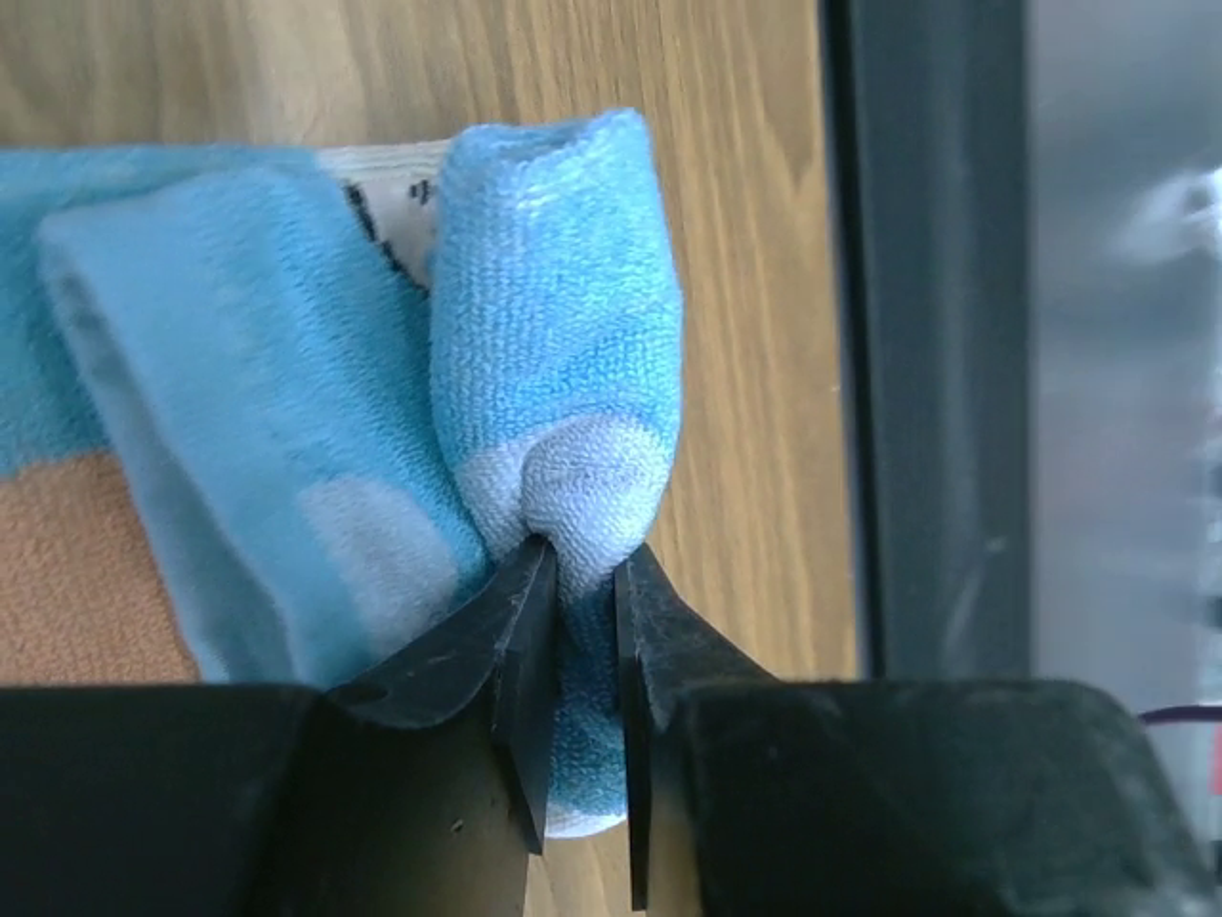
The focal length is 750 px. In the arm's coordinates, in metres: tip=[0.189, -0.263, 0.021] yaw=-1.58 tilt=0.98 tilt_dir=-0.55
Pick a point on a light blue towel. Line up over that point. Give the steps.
Light blue towel: at (340, 438)
Going straight down, the gripper lands at: (543, 538)
Gap right in the image ≈ -0.049 m
Gap up in the image ≈ 0.025 m
Image right, in the arm's axes = (cos(yaw), sin(yaw)) = (cos(-1.58), sin(-1.58)) = (-0.009, -1.000)
Image up, in the arm's axes = (-sin(yaw), cos(yaw)) = (1.000, -0.009)
Move = gap right * image right + gap up * image up = -0.049 * (-0.009, -1.000) + 0.025 * (1.000, -0.009) = (0.025, 0.049) m
New position = tip + move = (0.189, -0.263) + (0.025, 0.049) = (0.214, -0.214) m
Length of the move = sqrt(0.025^2 + 0.049^2) = 0.055 m
Already lined up (within 0.02 m)? 0.055 >= 0.02, so no
